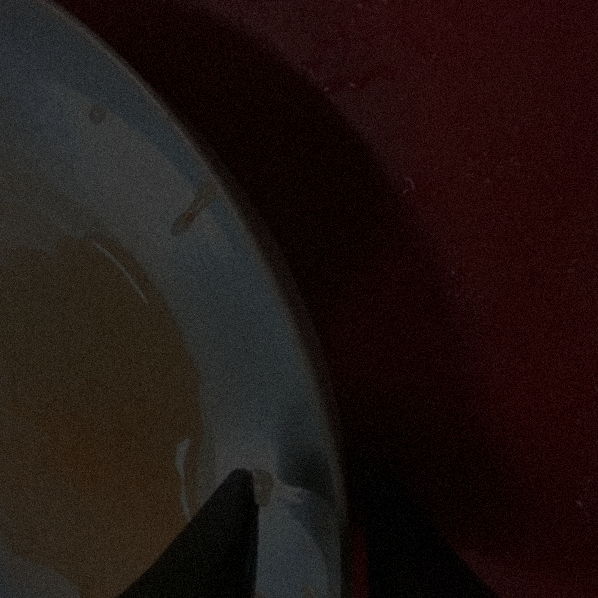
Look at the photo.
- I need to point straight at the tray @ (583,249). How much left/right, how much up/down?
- 38 mm to the right, 46 mm up
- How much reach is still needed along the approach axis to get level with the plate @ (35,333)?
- about 32 mm
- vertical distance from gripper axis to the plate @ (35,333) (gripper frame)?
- 15 mm up
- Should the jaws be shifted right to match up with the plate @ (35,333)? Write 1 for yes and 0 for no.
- 0
